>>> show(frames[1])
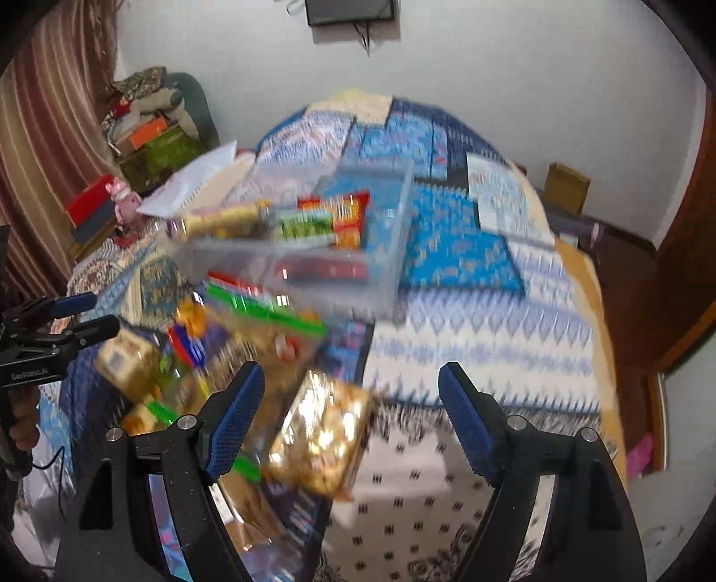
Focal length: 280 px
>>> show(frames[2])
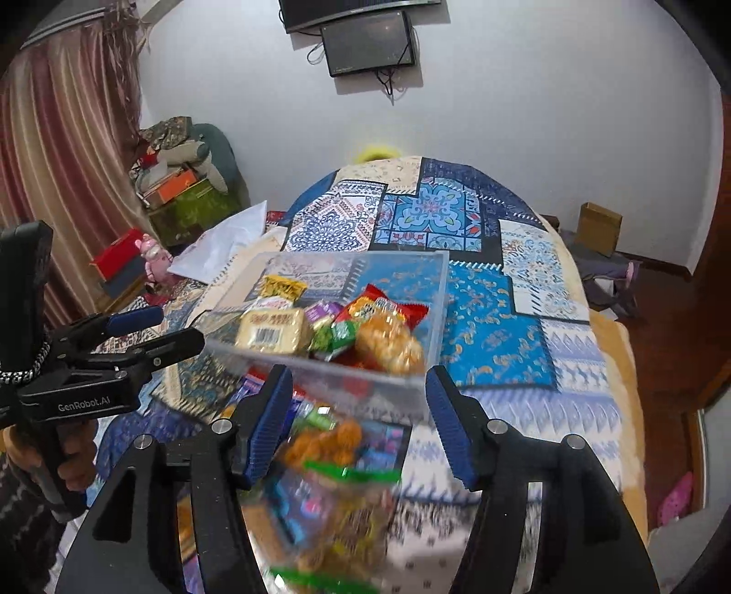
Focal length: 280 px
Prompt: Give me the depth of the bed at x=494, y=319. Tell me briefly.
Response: 305 millimetres.

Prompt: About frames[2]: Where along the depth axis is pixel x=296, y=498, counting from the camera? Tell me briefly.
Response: About 190 millimetres.

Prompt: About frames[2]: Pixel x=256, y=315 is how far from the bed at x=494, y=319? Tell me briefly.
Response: Around 270 millimetres.

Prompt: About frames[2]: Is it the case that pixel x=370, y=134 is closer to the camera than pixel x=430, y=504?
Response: no

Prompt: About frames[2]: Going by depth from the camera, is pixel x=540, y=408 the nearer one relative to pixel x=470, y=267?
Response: yes

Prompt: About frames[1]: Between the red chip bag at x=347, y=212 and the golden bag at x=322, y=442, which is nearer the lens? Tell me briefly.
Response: The golden bag is closer to the camera.

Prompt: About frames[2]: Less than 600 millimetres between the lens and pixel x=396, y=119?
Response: no

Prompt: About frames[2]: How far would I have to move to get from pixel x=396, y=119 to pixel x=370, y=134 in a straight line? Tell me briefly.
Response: ~150 millimetres

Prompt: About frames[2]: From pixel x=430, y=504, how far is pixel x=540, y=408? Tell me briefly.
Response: Around 128 millimetres, point to point.

